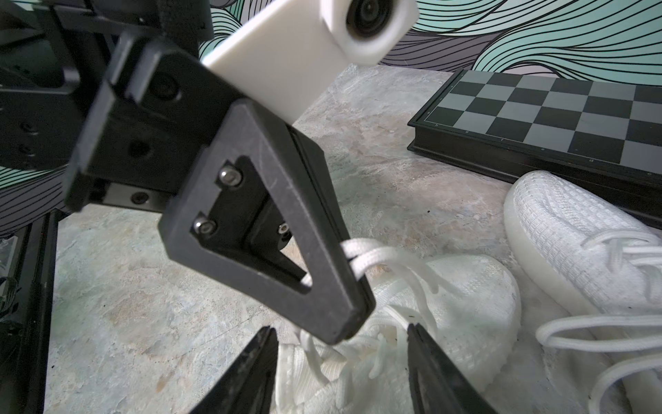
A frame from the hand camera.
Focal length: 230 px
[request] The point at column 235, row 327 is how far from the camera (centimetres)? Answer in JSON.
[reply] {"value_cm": 22.7}
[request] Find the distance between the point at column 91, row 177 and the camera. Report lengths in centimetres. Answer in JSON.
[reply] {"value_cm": 8.2}
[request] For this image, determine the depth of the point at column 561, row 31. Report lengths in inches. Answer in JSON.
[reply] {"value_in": 14.1}
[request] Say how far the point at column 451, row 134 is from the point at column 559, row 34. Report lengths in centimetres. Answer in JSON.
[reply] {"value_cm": 28.8}
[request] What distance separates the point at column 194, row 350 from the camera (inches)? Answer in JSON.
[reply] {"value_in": 8.7}
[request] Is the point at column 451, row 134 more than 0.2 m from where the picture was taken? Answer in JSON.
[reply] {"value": true}
